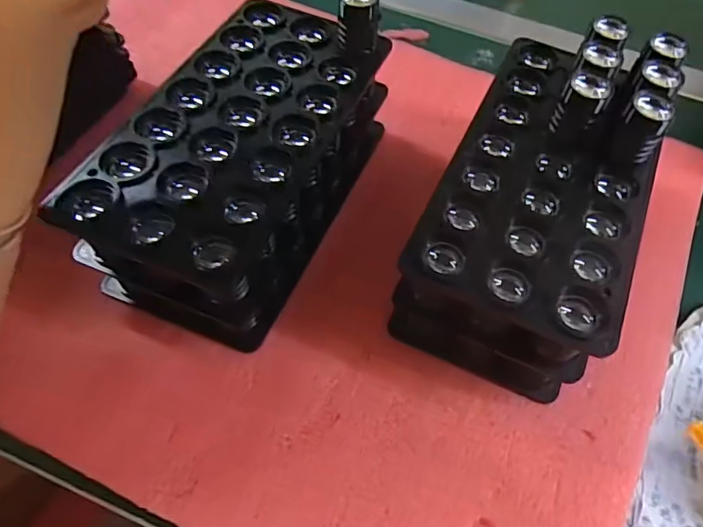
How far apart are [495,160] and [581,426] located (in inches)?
5.82

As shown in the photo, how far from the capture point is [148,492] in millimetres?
236

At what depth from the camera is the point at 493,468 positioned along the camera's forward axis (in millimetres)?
241

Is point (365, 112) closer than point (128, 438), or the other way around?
point (128, 438)

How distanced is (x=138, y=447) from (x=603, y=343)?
0.220 meters

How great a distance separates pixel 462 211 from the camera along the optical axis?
0.241m

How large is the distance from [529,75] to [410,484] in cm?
24.1

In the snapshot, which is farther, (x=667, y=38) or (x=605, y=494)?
(x=667, y=38)

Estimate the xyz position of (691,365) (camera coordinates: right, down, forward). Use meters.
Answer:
(0.201, 0.060, 0.277)

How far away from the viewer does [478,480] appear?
0.782 feet

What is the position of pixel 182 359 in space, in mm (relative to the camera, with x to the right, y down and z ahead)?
(-88, 51, 265)

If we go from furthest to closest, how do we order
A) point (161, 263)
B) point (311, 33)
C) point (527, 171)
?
point (311, 33), point (527, 171), point (161, 263)

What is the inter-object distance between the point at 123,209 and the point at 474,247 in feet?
0.539

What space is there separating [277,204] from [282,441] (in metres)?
0.119

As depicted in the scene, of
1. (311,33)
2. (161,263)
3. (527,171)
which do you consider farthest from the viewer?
(311,33)

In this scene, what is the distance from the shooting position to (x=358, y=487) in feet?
0.780

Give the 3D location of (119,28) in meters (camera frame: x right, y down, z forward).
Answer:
(-0.176, -0.180, 0.395)

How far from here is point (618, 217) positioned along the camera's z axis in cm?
23.7

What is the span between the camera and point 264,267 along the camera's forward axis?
0.849ft

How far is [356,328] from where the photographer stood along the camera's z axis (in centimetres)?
28.1

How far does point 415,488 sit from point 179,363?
0.449ft

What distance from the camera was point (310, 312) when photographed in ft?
0.940

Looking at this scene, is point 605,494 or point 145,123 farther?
point 145,123
